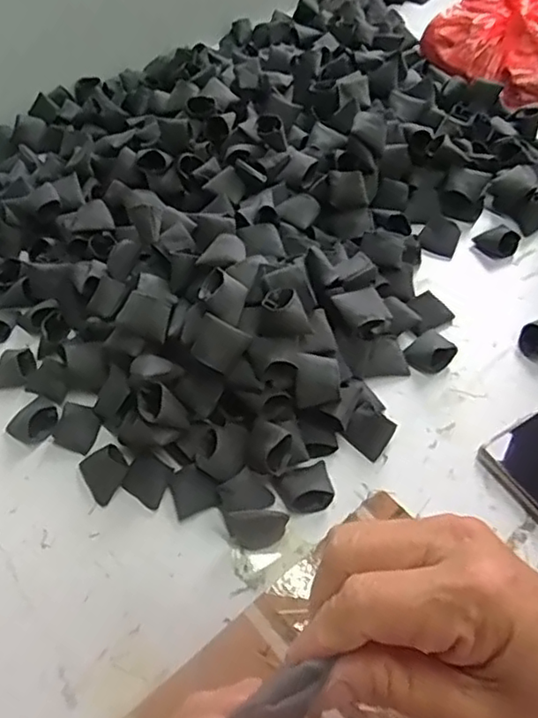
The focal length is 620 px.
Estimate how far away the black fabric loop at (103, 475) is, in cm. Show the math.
Opposite edges: (86, 456), (111, 501)
Actual size ≈ 4.2 cm
Size in the image = √((111 - 86)² + (501 - 456)²) = 51 px
Depth = focal length · actual size / size in the image = 620 · 4.2 / 51 = 51.1 cm
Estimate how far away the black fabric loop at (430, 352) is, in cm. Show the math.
Opposite edges: (413, 370), (446, 337)
Actual size ≈ 4.3 cm
Size in the image = √((446 - 413)² + (370 - 337)²) = 47 px
Depth = focal length · actual size / size in the image = 620 · 4.3 / 47 = 56.7 cm
